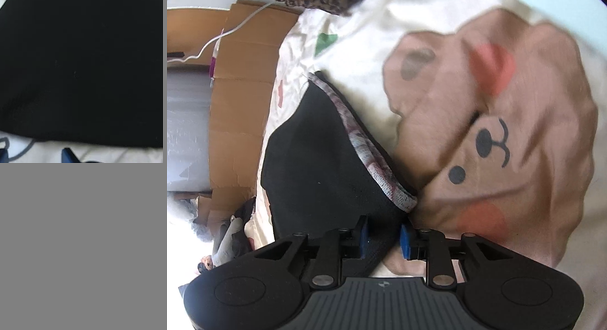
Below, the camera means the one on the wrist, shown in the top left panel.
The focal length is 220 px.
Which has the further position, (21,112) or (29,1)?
(29,1)

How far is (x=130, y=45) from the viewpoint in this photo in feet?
0.789

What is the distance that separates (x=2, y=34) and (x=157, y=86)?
180mm

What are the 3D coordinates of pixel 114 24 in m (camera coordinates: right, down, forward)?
(0.040, -0.066, 0.243)

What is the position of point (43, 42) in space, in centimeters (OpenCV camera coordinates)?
(-3.8, -4.0, 21.4)

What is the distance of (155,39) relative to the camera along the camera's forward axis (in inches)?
10.01

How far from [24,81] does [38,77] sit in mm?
14

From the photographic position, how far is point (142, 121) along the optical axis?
220 millimetres

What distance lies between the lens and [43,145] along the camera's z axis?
192 millimetres

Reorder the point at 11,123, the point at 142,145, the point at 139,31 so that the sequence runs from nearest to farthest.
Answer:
the point at 11,123, the point at 142,145, the point at 139,31

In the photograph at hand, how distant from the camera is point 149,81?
235 mm

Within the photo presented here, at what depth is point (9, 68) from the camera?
0.194 metres

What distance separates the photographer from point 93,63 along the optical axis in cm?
22.0

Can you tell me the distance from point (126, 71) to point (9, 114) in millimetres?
129

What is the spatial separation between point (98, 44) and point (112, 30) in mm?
28

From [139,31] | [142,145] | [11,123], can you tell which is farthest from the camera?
[139,31]

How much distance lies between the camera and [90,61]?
0.220 metres

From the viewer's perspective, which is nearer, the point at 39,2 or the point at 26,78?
the point at 26,78

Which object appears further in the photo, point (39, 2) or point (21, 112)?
point (39, 2)

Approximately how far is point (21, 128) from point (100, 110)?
79 mm

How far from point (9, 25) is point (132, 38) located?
13.9 centimetres

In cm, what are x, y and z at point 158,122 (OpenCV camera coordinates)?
(8.7, 4.3, 22.5)

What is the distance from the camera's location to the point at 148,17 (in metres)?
0.261
